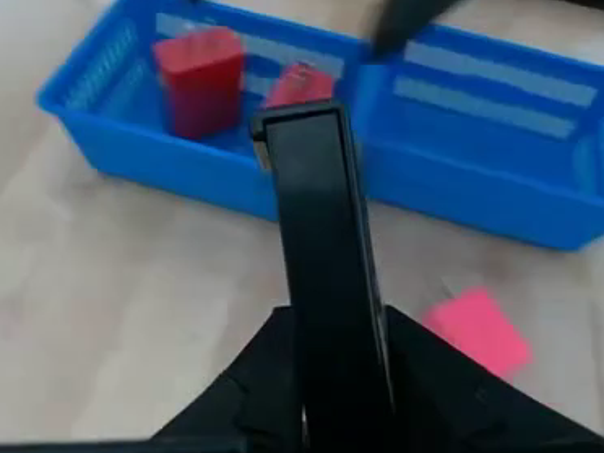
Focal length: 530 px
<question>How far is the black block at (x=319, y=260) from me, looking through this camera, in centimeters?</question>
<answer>8.3</answer>
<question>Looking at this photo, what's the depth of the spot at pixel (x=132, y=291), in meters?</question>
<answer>0.260</answer>
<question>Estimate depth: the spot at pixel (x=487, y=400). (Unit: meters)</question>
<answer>0.067</answer>
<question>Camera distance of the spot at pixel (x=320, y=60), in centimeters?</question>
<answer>31.5</answer>
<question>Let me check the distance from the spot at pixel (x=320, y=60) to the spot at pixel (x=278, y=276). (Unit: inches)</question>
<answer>5.2</answer>
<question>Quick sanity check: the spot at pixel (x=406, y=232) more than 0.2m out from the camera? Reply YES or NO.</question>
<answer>YES</answer>
